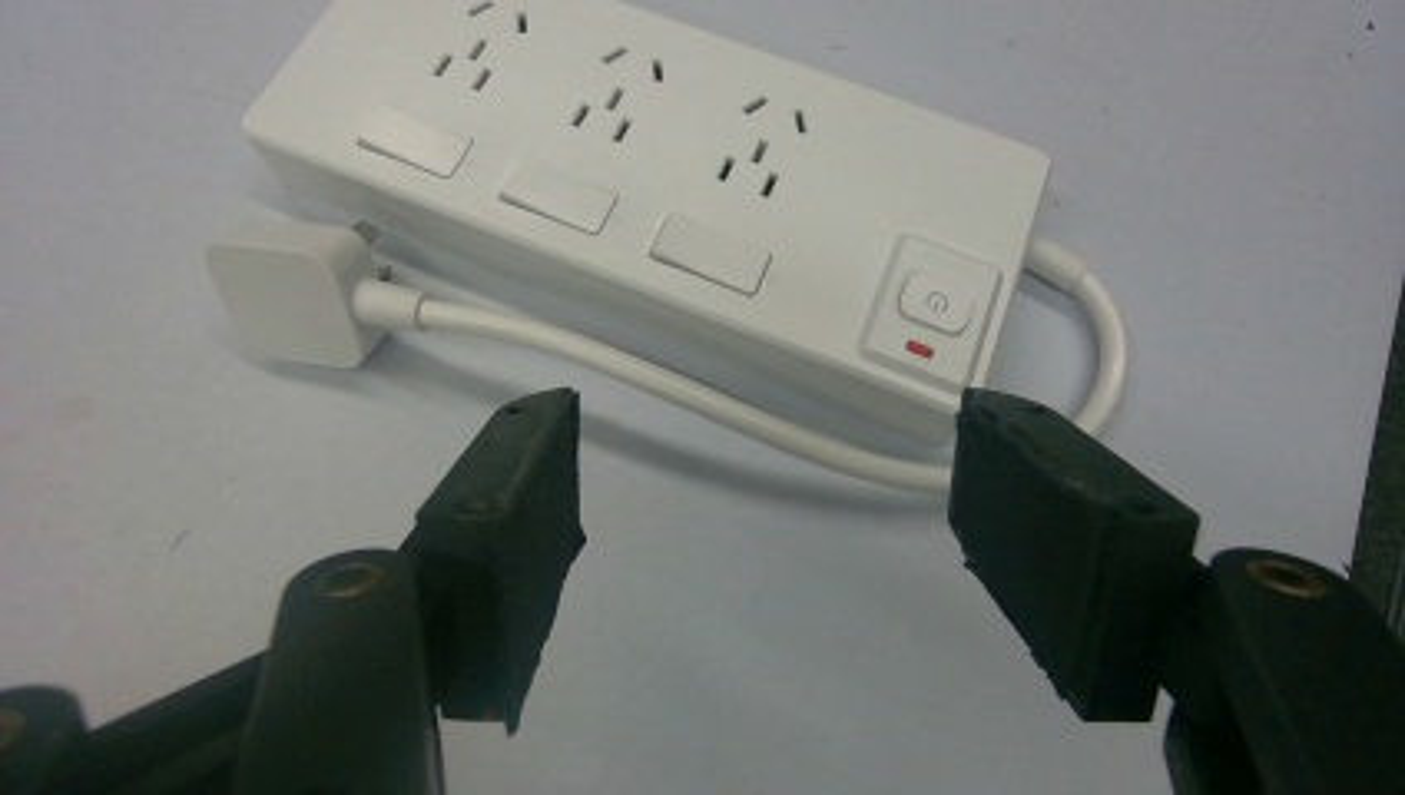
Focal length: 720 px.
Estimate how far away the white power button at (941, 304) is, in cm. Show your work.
True size ≈ 1.7 cm
Edges: (902, 291), (968, 313)
Size in the image = √((968 − 902)² + (313 − 291)²) = 70 px
Distance from the camera = focal length × true size ÷ size in the image = 720 × 1.7 ÷ 70 = 17.5 cm
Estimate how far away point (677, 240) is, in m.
0.18
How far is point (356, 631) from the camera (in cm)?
6.1
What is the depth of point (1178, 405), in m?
0.20
